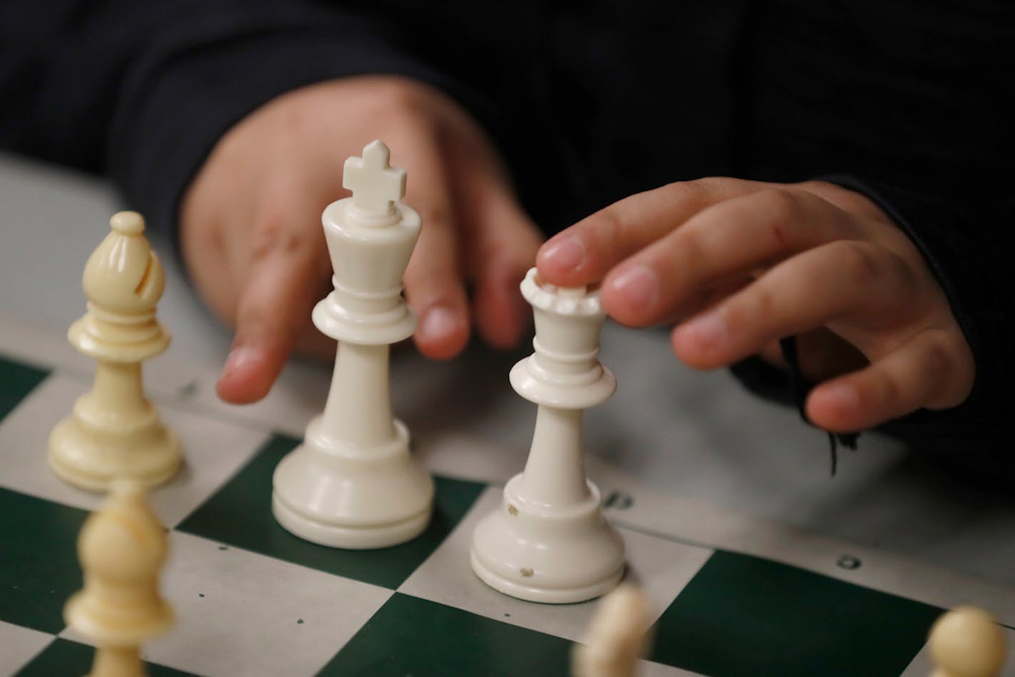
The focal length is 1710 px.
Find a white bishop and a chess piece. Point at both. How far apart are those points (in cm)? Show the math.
White bishop: pixel (117, 355), depth ≈ 40.3 cm
Chess piece: pixel (357, 406), depth ≈ 40.5 cm
Offset across the image ≈ 5.7 cm
Depth offset = 40.5 − 40.3 = 0.2 cm
Straight-line distance = √(offset across the image² + depth offset²) = √(5.7² + 0.2²) = 5.7 cm
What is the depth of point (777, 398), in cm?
46.9
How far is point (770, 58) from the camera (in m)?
0.535
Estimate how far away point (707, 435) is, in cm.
46.4
